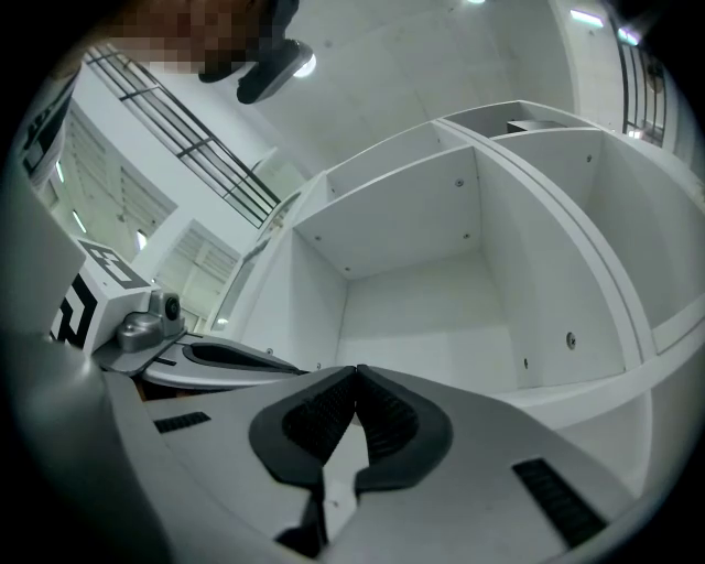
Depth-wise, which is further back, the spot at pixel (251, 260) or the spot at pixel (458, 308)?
The spot at pixel (251, 260).
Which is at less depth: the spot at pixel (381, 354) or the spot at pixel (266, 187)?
The spot at pixel (381, 354).
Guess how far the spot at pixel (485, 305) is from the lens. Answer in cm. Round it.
28 centimetres.
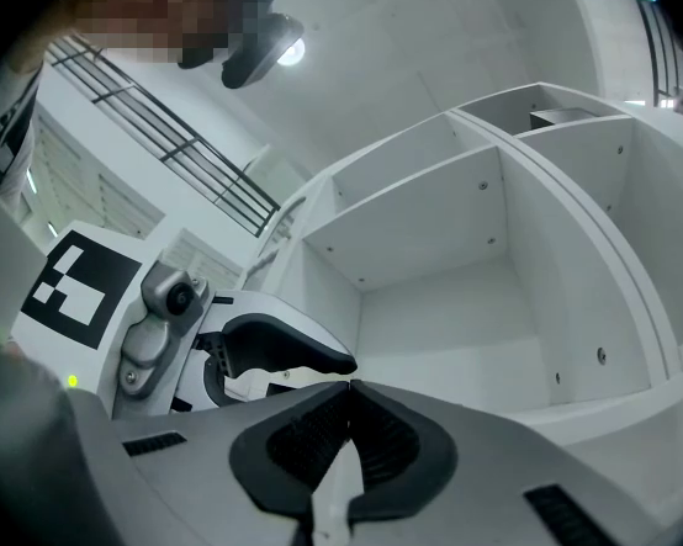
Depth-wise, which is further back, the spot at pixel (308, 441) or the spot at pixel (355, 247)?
The spot at pixel (355, 247).
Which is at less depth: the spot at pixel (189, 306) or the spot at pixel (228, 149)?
The spot at pixel (189, 306).
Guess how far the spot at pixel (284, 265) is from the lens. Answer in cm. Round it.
35 centimetres.
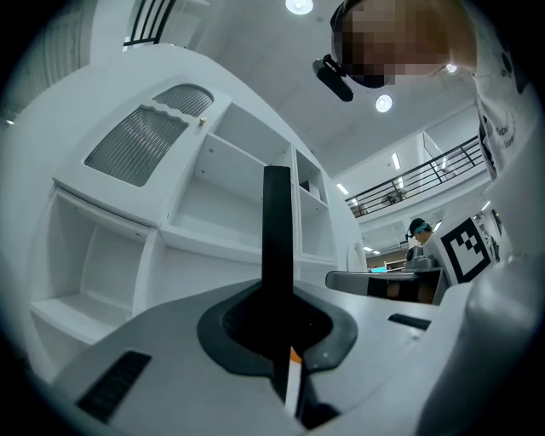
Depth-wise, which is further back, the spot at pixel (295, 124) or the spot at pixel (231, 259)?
The spot at pixel (295, 124).
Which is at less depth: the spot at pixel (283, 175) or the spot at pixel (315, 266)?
The spot at pixel (283, 175).
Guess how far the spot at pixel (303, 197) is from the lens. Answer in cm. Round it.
64 centimetres.
